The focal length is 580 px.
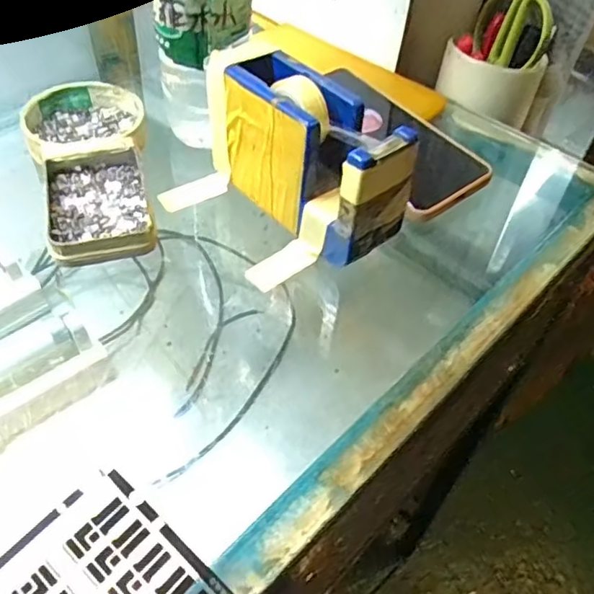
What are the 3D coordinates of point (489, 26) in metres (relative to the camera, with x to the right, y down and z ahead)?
(0.168, -0.237, 0.505)

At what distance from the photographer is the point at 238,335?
20.42 inches

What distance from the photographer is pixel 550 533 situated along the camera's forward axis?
1.034m

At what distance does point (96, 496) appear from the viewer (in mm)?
222

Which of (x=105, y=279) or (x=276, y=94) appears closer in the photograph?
(x=276, y=94)

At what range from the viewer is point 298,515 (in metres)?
0.251

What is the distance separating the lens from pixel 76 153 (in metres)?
0.379

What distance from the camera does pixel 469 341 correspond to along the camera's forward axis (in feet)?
1.047

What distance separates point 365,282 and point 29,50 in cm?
51.5

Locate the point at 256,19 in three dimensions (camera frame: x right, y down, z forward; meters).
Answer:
(-0.039, -0.273, 0.567)

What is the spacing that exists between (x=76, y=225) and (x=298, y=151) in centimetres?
14.3

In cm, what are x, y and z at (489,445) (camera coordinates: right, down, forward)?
(35.3, 27.3, 106.3)

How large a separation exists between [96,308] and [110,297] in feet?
0.057

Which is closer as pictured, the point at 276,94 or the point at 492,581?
the point at 276,94

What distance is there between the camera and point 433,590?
956 mm

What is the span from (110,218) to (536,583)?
3.162ft

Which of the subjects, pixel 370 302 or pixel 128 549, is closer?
pixel 128 549

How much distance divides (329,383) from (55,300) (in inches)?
10.35

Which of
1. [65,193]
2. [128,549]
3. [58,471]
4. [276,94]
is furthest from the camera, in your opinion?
[58,471]

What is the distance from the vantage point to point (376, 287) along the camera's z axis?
1.860 feet

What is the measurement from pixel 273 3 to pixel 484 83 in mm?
224

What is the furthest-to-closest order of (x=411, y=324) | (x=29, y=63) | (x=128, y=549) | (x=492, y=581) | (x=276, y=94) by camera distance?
(x=492, y=581), (x=29, y=63), (x=411, y=324), (x=276, y=94), (x=128, y=549)

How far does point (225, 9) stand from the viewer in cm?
34.7
